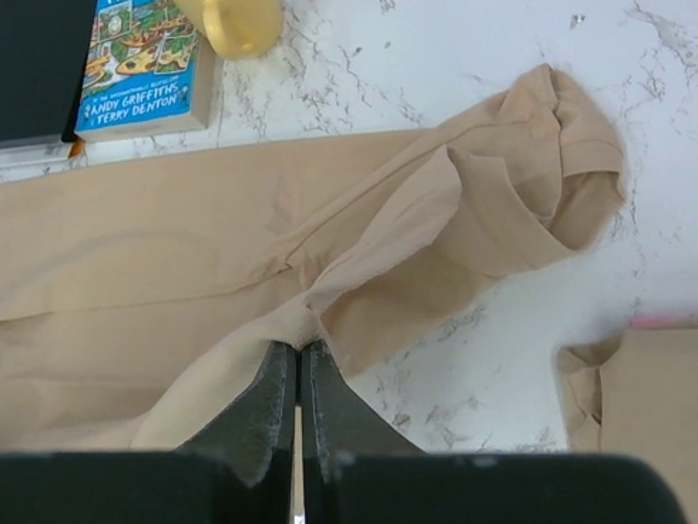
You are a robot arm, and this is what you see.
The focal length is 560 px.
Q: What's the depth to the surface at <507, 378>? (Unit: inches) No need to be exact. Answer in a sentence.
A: In this image, the depth of the surface at <507, 378> is roughly 15 in.
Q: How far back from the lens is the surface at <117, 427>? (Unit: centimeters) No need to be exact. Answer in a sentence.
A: In camera coordinates, the surface at <117, 427> has a depth of 42 cm.
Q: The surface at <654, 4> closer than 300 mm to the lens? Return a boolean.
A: False
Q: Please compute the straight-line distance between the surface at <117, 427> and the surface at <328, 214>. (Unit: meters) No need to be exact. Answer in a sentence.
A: From the surface at <117, 427> to the surface at <328, 214> it is 0.24 m.
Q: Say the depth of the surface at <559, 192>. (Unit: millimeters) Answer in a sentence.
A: The camera sees the surface at <559, 192> at a depth of 383 mm.
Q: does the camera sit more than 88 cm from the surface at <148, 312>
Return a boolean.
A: False
